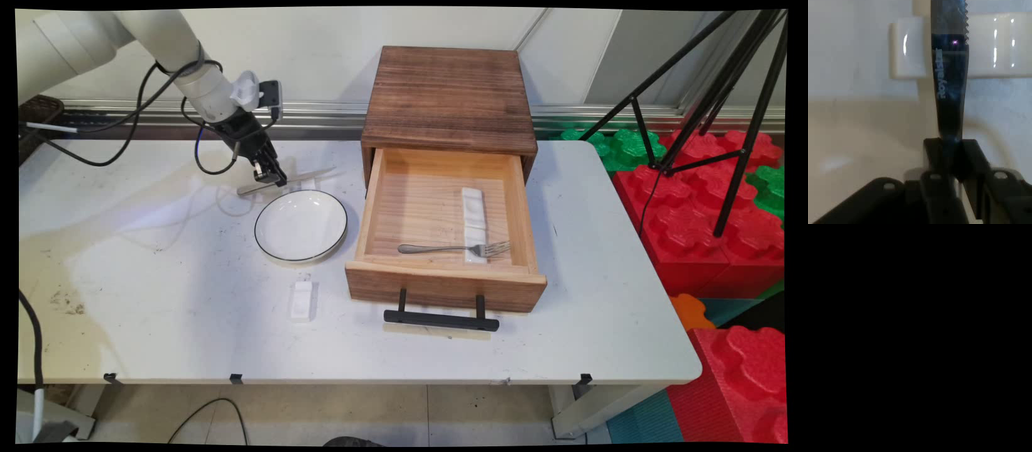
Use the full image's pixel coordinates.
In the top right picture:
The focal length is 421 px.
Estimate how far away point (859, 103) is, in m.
0.230
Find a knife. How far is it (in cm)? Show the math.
Position in the image: (948, 42)
Edges: (931, 32), (968, 30)
Span in the image = √((968 - 931)² + (32 - 30)²) = 37 px
Real span ≈ 1.5 cm
Distance = focal length · real span / span in the image = 421 · 1.5 / 37 = 17.1 cm
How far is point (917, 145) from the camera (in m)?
0.227
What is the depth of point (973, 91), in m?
0.223
